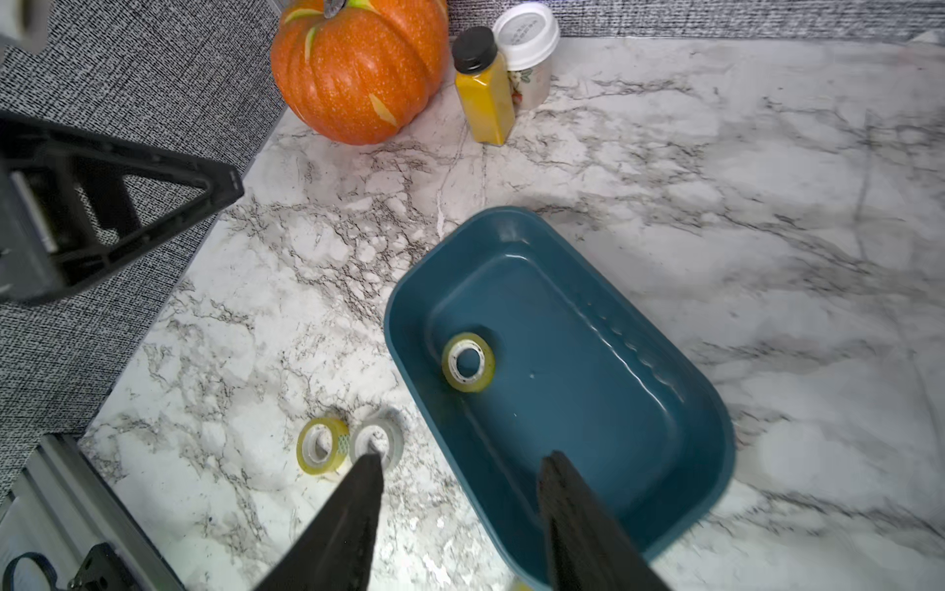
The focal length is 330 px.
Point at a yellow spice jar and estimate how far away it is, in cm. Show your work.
Pixel: (484, 89)
Edges: (458, 91), (508, 82)
Apparent size = √((508 − 458)² + (91 − 82)²) = 51 px
Actual size ≈ 5.5 cm
Depth = focal length × actual size ÷ apparent size = 330 × 5.5 ÷ 51 = 35.6 cm
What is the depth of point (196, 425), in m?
0.397
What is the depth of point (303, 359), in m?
0.383
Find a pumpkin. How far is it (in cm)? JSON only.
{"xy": [359, 66], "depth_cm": 34.3}
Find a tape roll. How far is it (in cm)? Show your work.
Pixel: (467, 341)
Edges: (441, 362), (494, 362)
Apparent size = 494 − 441 = 53 px
Actual size ≈ 4.9 cm
Depth = focal length × actual size ÷ apparent size = 330 × 4.9 ÷ 53 = 30.5 cm
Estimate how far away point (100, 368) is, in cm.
46.5
